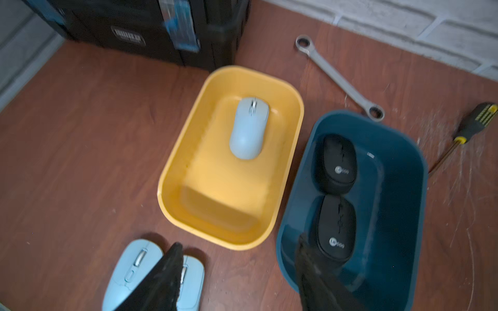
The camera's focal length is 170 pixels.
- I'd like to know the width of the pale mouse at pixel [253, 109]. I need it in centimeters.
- 5.3 cm
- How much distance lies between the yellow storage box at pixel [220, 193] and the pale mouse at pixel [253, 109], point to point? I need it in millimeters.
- 146 mm
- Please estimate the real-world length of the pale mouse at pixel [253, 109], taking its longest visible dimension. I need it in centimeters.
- 10.6 cm
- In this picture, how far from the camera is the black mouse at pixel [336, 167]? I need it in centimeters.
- 27.6 cm
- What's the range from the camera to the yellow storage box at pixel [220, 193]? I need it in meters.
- 0.293 m
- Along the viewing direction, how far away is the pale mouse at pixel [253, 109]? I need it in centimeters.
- 30.3 cm
